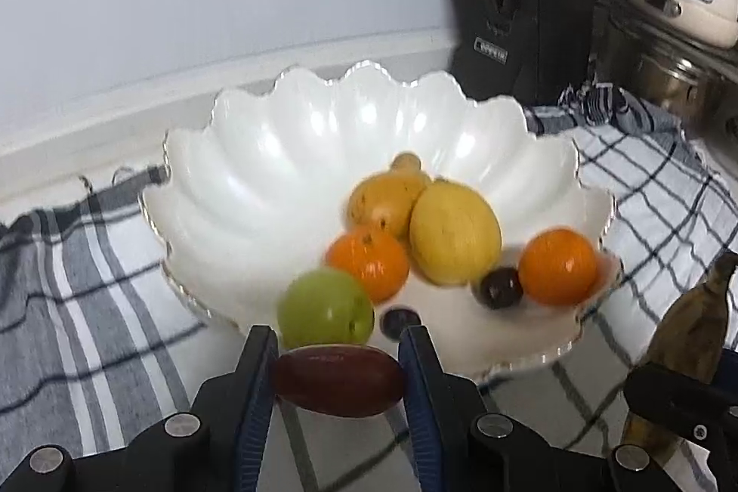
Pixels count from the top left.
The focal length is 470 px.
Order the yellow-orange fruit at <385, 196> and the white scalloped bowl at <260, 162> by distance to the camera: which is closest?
The yellow-orange fruit

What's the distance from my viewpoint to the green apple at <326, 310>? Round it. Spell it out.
Twenty-one centimetres

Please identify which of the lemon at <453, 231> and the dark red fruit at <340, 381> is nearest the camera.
The dark red fruit

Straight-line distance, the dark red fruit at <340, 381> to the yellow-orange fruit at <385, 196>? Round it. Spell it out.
Nineteen centimetres

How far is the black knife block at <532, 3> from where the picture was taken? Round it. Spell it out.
Thirty-seven centimetres

